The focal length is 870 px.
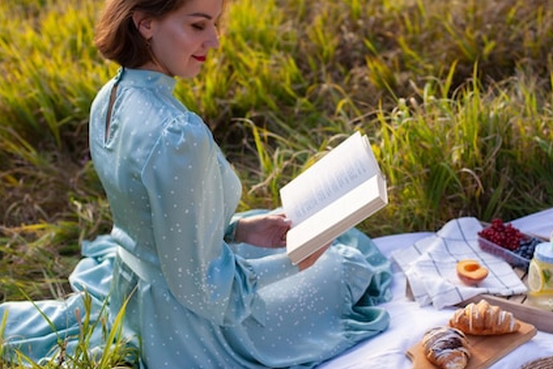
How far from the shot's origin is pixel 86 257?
12.4 feet

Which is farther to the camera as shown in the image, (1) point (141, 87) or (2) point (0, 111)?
(2) point (0, 111)

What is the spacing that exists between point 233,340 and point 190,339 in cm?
15

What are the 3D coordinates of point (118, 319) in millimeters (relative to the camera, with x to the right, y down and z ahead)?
(-502, 431, 2784)

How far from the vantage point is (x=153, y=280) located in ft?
9.39

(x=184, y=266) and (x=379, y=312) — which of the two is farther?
(x=379, y=312)

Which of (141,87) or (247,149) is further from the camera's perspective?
(247,149)

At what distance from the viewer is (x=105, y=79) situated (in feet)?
15.5

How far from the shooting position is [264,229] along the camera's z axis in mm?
2972

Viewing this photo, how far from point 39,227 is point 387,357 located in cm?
191

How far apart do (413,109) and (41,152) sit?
1975mm

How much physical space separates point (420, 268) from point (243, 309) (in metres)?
0.82

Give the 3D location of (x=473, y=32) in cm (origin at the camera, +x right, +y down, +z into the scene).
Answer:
(109, -84, 478)

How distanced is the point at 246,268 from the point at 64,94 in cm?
233

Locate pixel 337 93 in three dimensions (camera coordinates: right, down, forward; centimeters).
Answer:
(34, -50, 474)

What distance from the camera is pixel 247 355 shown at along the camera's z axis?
9.65 feet

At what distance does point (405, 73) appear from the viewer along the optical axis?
15.1 feet

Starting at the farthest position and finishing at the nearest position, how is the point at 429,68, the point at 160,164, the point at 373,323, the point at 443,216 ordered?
the point at 429,68, the point at 443,216, the point at 373,323, the point at 160,164

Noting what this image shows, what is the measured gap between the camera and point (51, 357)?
2934mm

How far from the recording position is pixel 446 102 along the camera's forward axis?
160 inches

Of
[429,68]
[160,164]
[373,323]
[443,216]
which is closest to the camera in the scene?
[160,164]

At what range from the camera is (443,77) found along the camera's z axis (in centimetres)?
470

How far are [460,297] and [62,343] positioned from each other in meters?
1.39
